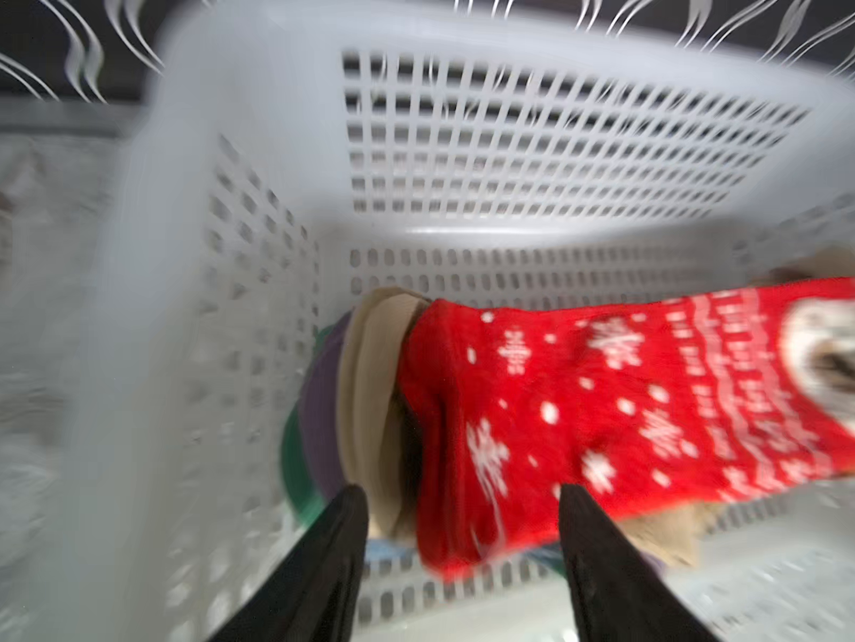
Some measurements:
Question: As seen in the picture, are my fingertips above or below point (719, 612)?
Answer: above

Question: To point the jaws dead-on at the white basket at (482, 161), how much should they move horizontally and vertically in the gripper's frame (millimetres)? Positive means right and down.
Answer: (8, -66)

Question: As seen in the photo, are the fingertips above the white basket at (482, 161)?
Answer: no

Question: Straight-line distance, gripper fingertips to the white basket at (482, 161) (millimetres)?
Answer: 149

